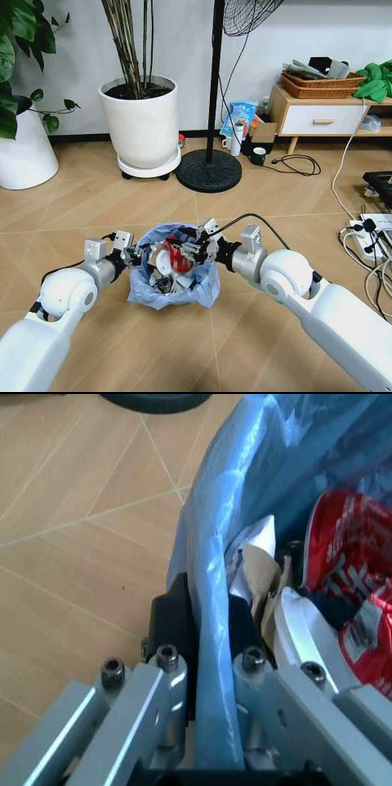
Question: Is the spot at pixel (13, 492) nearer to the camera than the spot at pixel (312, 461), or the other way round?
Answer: The spot at pixel (312, 461)

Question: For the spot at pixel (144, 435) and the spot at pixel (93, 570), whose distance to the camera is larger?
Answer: The spot at pixel (144, 435)

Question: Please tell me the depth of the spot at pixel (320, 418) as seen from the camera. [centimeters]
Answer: 14.6 centimetres

